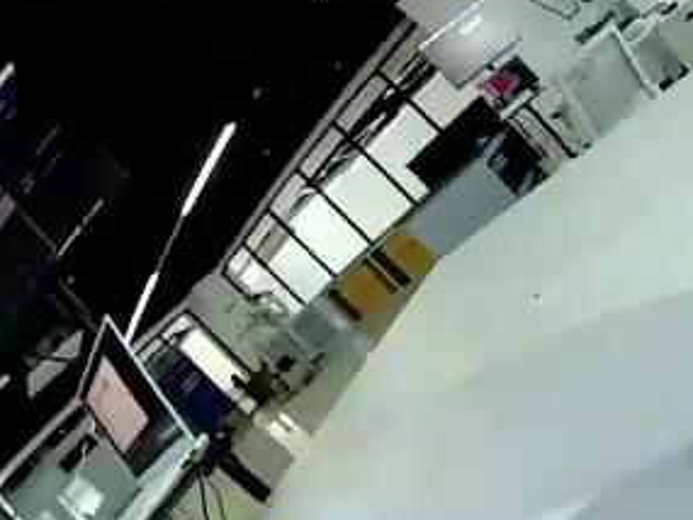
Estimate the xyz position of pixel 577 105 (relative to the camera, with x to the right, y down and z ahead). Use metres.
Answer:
(0.846, -0.608, 1.729)

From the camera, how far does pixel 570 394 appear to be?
35.8 centimetres

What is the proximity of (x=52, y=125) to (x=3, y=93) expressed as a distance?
0.13 meters

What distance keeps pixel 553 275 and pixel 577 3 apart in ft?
16.12

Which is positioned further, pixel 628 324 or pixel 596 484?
pixel 628 324

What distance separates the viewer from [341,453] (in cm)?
68.6

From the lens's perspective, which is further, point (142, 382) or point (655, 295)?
point (142, 382)

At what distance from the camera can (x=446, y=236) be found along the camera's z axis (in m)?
5.18

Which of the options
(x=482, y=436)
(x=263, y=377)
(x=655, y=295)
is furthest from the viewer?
(x=263, y=377)

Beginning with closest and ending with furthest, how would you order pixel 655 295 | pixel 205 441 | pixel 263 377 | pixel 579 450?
pixel 579 450, pixel 655 295, pixel 205 441, pixel 263 377

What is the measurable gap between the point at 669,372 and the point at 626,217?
32.9 centimetres

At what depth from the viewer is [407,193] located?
237.02 inches

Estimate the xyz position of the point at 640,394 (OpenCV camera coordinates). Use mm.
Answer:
(192, 82, 286)

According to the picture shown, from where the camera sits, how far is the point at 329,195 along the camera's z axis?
6044 millimetres

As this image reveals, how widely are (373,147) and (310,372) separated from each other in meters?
2.73

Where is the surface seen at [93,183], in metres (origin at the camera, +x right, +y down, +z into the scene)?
(-0.397, -0.133, 0.739)

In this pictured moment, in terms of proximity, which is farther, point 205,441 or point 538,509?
point 205,441

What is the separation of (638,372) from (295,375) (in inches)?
219.17

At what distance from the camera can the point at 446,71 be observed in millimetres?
2950

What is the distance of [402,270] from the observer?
597.4 cm

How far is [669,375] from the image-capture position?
276mm

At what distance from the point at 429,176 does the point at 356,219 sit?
1.00 m

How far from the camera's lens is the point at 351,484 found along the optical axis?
0.56 metres
